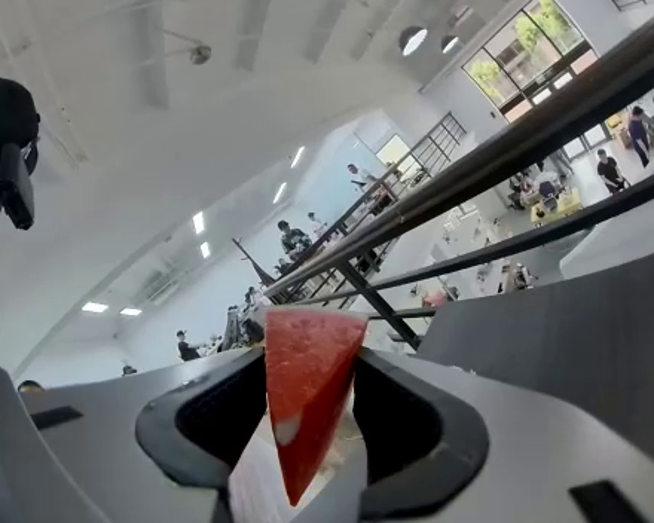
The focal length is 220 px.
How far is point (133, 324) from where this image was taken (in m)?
5.494

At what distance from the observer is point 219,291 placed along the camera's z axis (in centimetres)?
689.4

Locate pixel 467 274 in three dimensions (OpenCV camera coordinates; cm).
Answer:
(252.1, 25.5, 373.0)

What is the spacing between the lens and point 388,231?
2.070 feet

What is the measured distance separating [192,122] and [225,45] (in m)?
1.073

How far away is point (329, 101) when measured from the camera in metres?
3.480

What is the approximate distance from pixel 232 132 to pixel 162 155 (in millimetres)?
954

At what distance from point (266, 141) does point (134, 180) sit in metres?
1.778

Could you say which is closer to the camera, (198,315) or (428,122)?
(428,122)

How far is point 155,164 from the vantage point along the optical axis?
200.8 centimetres

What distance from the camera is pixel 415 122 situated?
189.37 inches

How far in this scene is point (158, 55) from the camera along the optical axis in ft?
4.363

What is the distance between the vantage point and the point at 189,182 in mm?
2243

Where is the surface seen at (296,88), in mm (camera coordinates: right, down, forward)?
(-477, -2907, 3137)

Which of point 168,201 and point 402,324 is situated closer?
point 402,324

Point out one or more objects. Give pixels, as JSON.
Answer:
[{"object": "watermelon wedge", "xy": [308, 381]}]

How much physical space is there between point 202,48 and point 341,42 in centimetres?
321.9

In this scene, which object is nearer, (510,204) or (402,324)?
(402,324)
